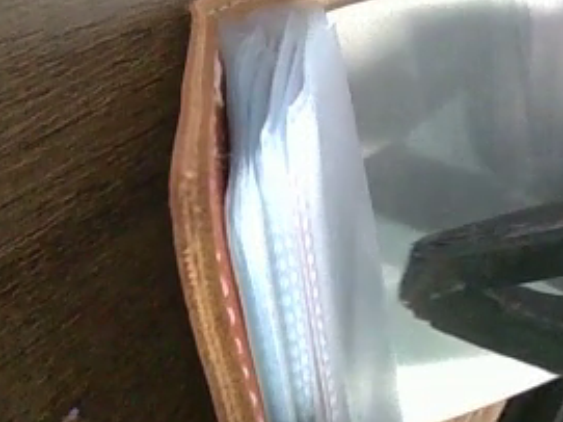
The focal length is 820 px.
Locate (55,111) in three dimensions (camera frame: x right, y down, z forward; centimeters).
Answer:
(-2.9, -1.3, 10.4)

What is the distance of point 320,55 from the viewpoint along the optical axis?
0.11 metres

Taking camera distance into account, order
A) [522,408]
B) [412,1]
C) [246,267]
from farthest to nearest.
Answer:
[522,408]
[412,1]
[246,267]

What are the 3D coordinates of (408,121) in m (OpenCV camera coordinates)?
(0.023, -0.016, 0.146)

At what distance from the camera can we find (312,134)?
101mm

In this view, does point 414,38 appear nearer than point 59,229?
No

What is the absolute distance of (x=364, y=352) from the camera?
123 mm

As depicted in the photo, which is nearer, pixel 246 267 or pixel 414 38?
pixel 246 267

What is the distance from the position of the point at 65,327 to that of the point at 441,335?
0.273 ft

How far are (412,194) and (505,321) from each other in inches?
1.12

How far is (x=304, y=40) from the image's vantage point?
0.11 meters

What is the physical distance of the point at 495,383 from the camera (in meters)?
0.18

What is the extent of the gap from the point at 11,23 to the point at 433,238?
75mm

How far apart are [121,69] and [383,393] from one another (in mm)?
65

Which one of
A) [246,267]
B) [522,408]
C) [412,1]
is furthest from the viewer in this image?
[522,408]

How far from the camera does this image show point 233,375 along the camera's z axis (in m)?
0.08

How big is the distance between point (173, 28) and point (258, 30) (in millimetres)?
17

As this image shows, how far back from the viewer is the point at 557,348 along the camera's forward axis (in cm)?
15.3

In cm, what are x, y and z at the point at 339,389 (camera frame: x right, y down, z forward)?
(0.7, 2.2, 9.9)

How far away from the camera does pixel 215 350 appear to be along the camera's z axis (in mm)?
82

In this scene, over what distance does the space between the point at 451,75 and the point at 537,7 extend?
0.068ft

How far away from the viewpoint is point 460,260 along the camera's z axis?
13.5 cm

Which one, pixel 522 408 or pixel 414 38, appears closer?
pixel 414 38
